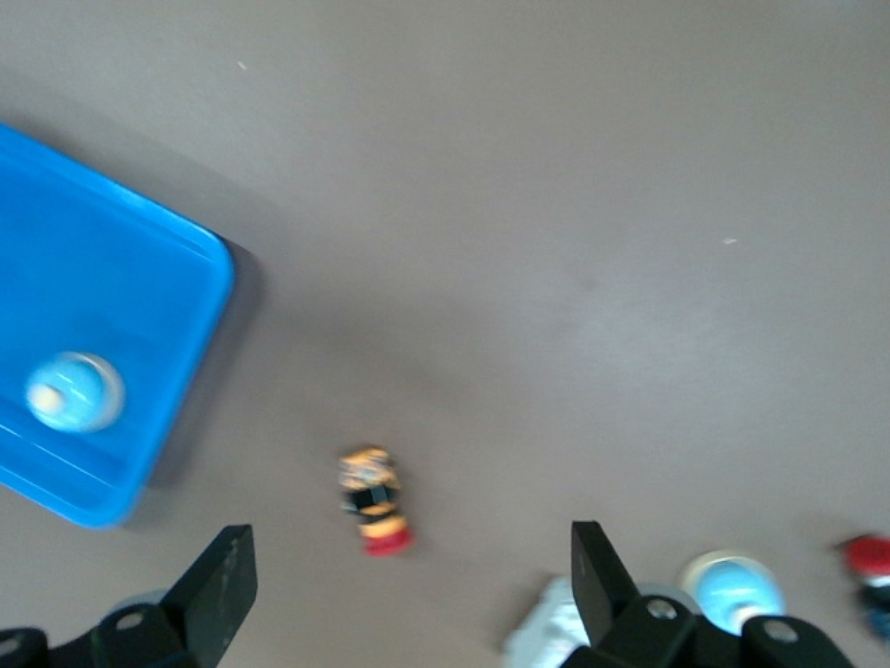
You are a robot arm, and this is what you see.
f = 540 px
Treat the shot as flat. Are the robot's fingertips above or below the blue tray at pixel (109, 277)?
The robot's fingertips appear below the blue tray at pixel (109, 277) in the shot.
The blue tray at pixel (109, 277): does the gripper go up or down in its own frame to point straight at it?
Move the gripper up.
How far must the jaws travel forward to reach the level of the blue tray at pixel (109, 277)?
Approx. 29 cm.
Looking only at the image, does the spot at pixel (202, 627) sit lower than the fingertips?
Yes.
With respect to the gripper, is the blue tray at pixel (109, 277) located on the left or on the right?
The answer is left.
